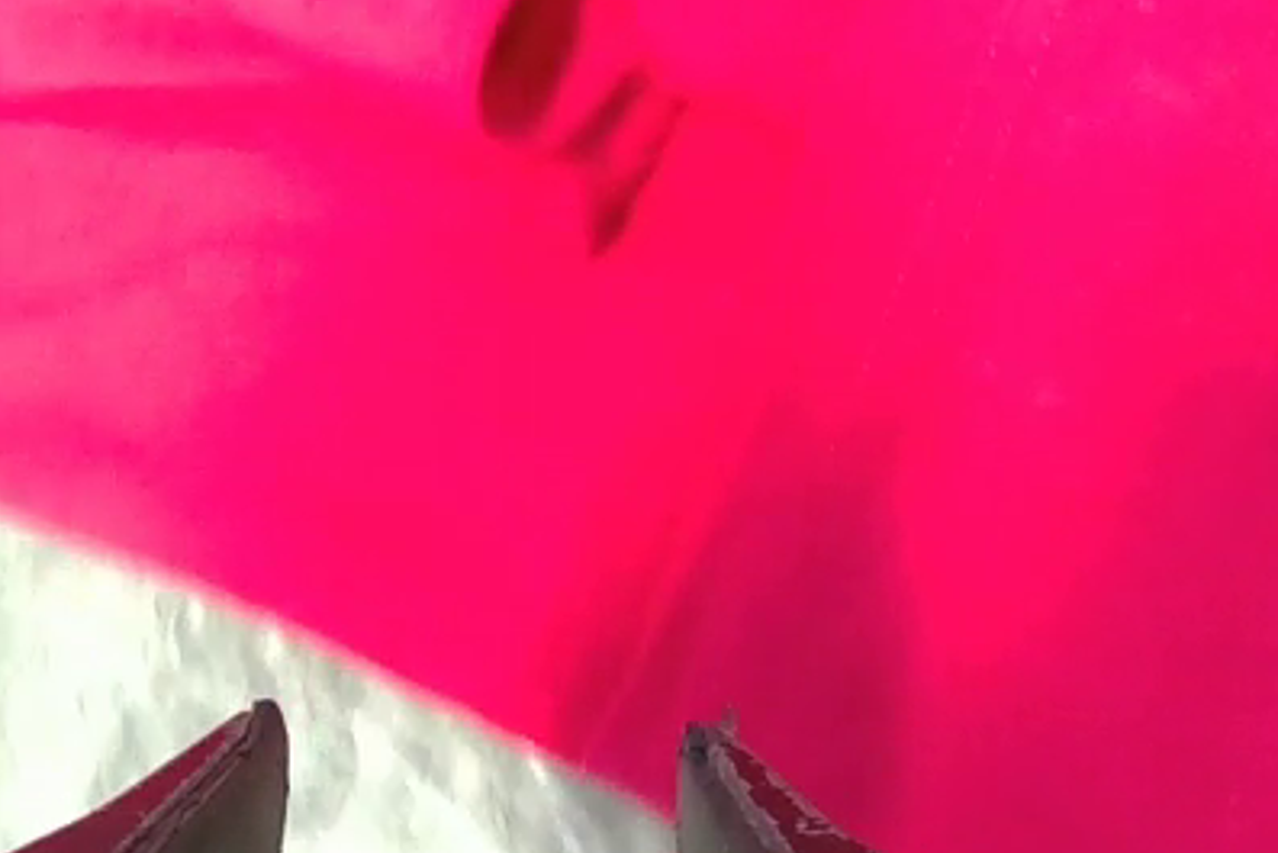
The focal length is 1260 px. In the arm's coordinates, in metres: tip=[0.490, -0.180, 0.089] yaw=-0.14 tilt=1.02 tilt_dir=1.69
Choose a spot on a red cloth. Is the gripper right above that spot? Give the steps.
Red cloth: at (1009, 381)
Spot straight below the gripper: (656, 738)
Gap right in the image ≈ 0.058 m
Gap up in the image ≈ 0.054 m
Image right, in the arm's axes = (cos(yaw), sin(yaw)) = (cos(-0.14), sin(-0.14)) = (0.990, -0.140)
Image up, in the arm's axes = (-sin(yaw), cos(yaw)) = (0.140, 0.990)
Move = gap right · image right + gap up · image up = 0.058 · (0.990, -0.140) + 0.054 · (0.140, 0.990) = (0.065, 0.045) m
Target = tip + move = (0.490, -0.180) + (0.065, 0.045) = (0.555, -0.135) m
Distance to move = √(0.065² + 0.045²) = 0.079 m
Lined up (within 0.02 m)? 0.079 ≥ 0.02, so no
